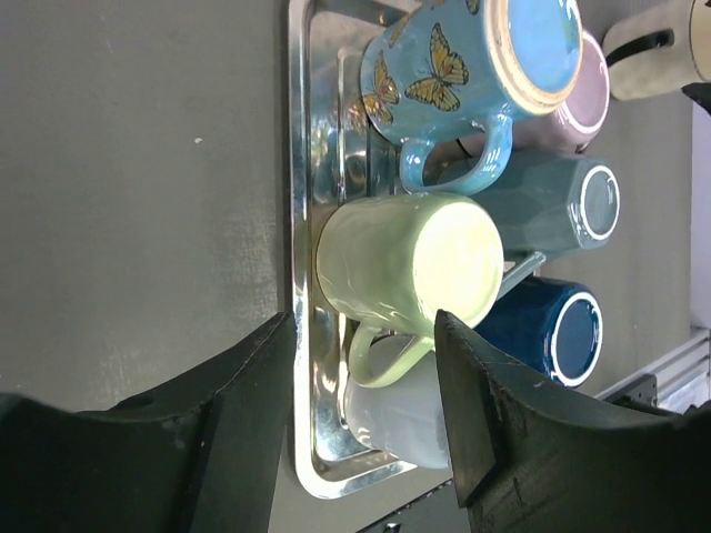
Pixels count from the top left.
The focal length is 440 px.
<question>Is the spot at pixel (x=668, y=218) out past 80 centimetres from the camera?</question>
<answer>No</answer>
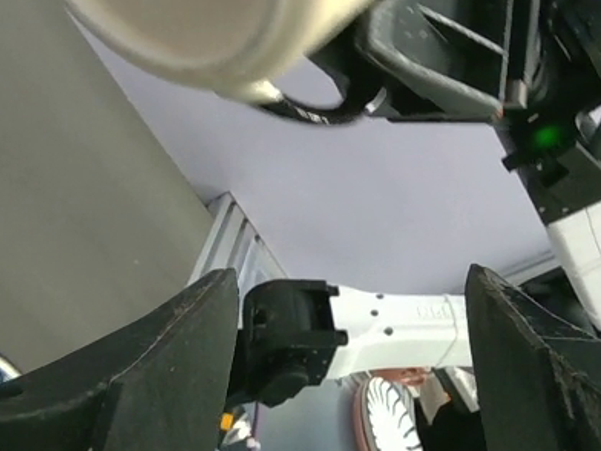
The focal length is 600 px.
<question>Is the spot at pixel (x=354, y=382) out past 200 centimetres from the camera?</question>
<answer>No</answer>
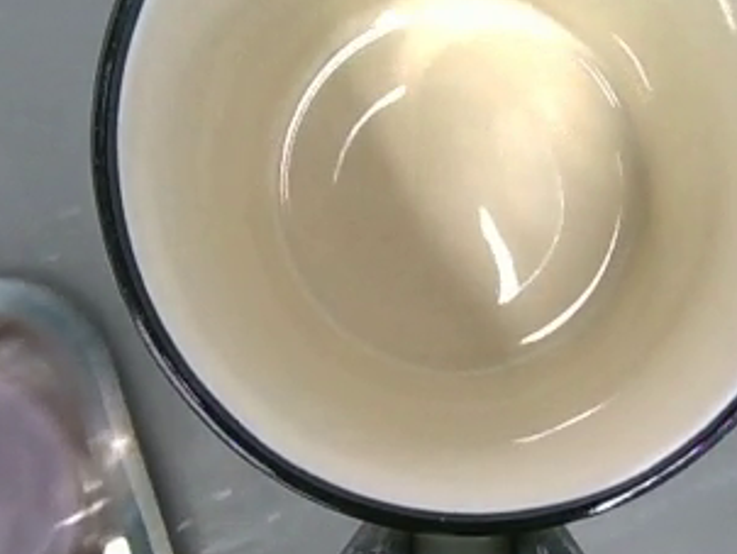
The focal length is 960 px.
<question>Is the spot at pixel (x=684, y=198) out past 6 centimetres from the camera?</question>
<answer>Yes</answer>
